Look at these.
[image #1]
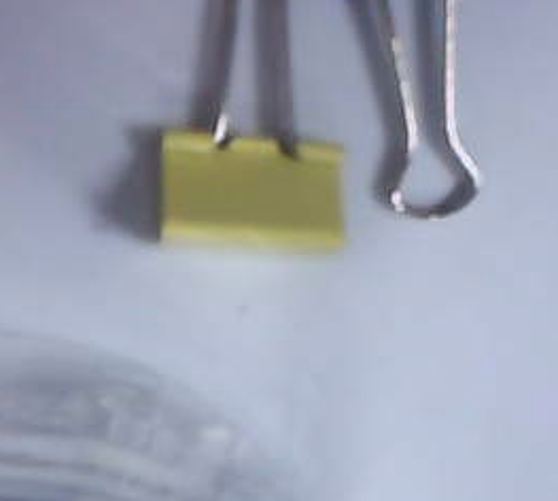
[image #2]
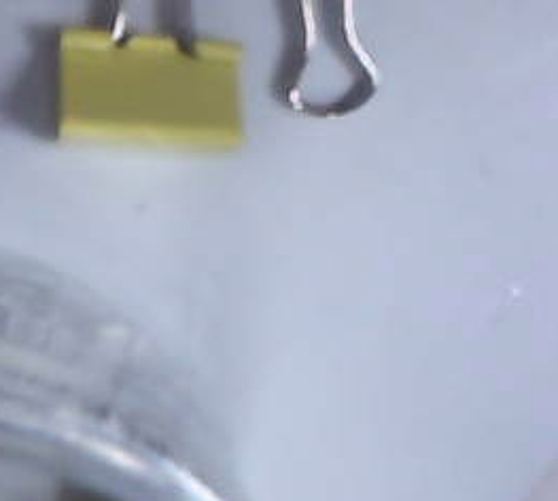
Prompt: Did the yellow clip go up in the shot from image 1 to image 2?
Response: Yes.

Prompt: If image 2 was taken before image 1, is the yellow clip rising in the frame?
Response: No.

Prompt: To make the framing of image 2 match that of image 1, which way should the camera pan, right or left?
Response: Left.

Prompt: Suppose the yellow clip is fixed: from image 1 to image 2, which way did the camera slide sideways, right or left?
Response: Right.

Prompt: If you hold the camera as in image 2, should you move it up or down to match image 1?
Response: Up.

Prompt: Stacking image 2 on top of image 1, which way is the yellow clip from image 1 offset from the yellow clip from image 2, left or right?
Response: Right.

